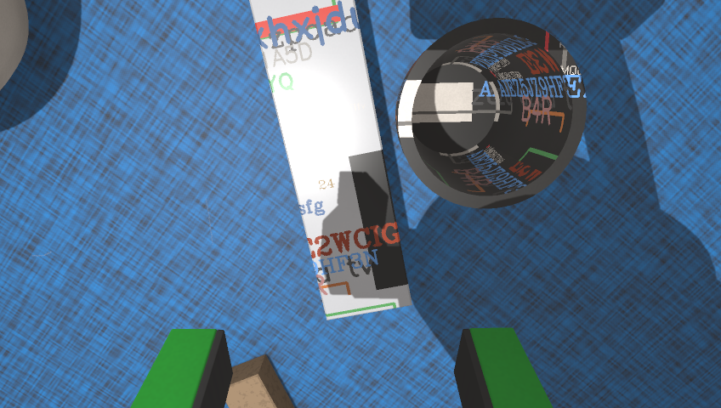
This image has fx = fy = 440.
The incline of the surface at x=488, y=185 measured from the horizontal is 88°.
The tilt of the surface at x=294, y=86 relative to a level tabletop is 0°.
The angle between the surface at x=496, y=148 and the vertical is 6°.
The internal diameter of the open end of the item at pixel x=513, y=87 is 2 inches.
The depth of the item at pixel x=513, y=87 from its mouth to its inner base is 3 inches.
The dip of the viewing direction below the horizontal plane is 76°.
